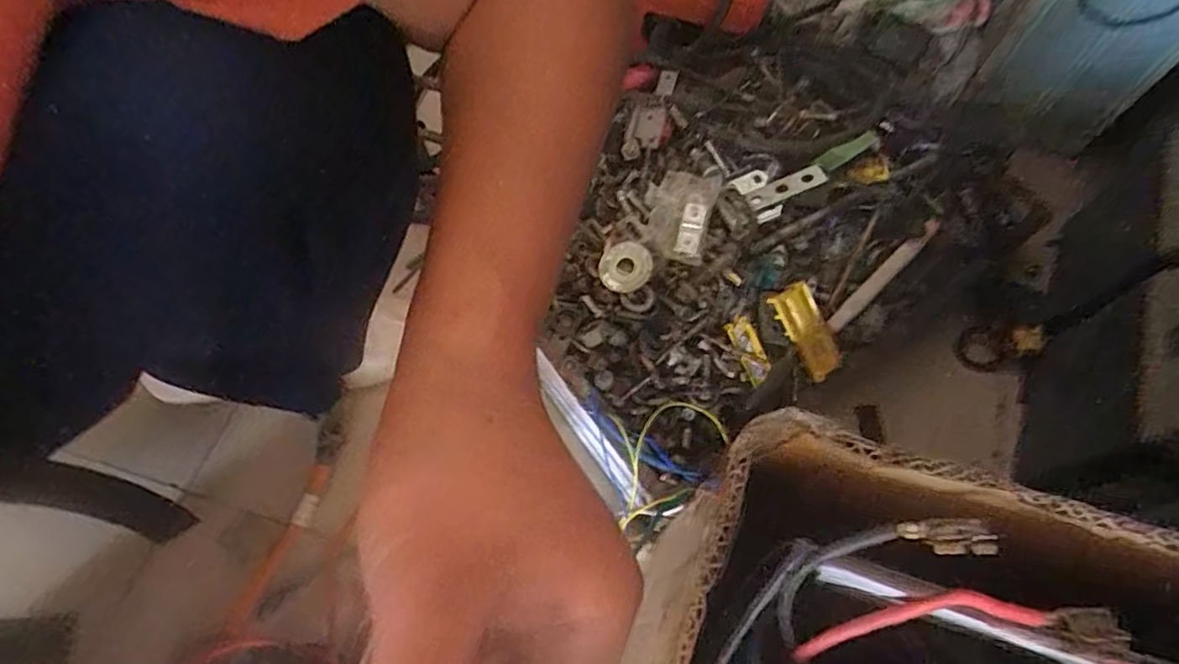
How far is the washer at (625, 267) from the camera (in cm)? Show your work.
Opposite edges: (597, 267), (653, 267)
Actual size ~ 5.1 cm
Size in pixels = 653 - 597 = 56 px
Focal length ~ 620 px
Distance from the camera = focal length * actual size / size in pixels = 620 * 5.1 / 56 = 56.5 cm
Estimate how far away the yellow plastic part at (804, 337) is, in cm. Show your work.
Opposite edges: (784, 289), (829, 374)
Actual size ~ 8.3 cm
Size in pixels = sqrt((829 - 784)**2 + (374 - 289)**2) = 96 px
Distance from the camera = focal length * actual size / size in pixels = 620 * 8.3 / 96 = 53.6 cm
